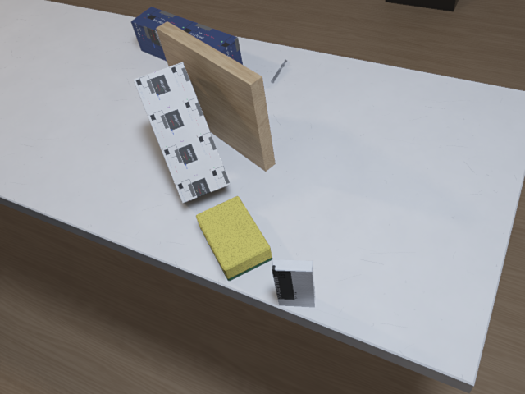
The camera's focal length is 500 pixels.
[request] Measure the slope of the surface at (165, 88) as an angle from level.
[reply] roughly 44 degrees
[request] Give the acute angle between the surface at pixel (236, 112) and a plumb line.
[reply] roughly 0 degrees
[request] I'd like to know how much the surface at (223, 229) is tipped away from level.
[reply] roughly 0 degrees
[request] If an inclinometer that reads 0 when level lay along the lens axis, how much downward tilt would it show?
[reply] roughly 51 degrees
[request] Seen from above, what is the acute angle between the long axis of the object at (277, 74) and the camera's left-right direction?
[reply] roughly 65 degrees
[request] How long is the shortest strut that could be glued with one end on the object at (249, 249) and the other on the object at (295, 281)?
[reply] roughly 2.0 inches
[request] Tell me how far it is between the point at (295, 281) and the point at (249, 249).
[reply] roughly 3.8 inches
